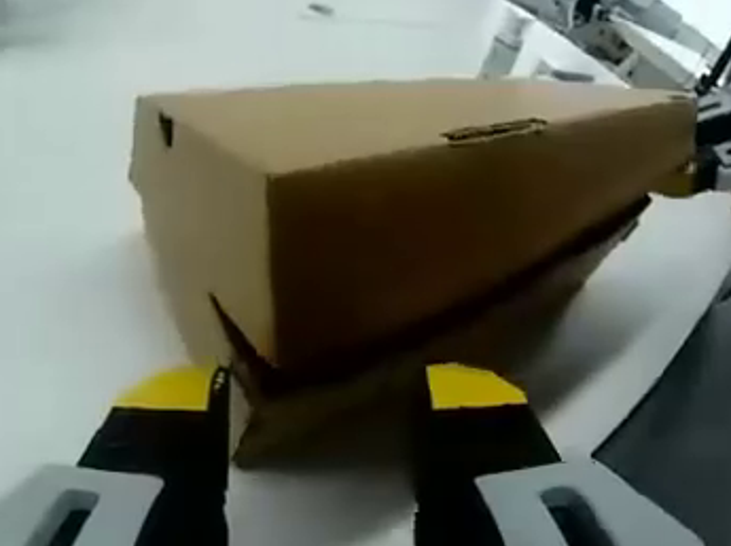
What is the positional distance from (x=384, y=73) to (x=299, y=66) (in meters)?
0.101

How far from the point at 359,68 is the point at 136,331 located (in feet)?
1.223

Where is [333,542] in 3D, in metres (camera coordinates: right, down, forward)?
(-0.010, 0.125, 0.178)

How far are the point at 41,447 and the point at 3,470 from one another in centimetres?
2.4

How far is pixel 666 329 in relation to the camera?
13.26 inches

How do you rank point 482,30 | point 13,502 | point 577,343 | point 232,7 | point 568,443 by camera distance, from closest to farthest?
point 13,502
point 568,443
point 577,343
point 232,7
point 482,30

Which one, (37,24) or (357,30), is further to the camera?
(357,30)

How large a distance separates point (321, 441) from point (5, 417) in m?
0.152

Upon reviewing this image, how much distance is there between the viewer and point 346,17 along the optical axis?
1.803ft

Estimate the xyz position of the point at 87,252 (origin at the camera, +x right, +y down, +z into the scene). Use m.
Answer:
(-0.156, -0.005, 0.220)

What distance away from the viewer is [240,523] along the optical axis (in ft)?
0.561

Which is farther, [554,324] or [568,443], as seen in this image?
[554,324]

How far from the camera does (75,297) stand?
20.3 centimetres

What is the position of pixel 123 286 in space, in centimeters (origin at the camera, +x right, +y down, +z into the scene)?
(-12.8, 1.2, 21.8)

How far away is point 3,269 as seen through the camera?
0.192m

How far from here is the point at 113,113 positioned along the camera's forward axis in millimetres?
294

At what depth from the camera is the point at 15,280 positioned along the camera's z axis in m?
0.192

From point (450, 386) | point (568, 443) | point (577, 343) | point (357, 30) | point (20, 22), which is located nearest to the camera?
point (450, 386)

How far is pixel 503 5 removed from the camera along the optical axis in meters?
0.938

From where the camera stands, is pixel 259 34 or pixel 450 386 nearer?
pixel 450 386

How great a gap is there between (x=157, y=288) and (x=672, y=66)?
2437 mm

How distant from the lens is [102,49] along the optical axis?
34.2cm

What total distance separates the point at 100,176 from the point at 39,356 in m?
0.135
